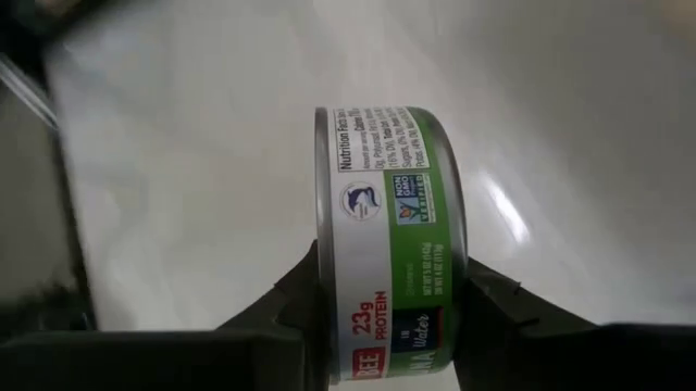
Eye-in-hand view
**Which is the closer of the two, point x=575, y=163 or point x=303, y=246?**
point x=575, y=163

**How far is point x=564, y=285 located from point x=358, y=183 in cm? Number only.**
26.8

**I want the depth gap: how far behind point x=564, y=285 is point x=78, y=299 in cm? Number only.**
13.3

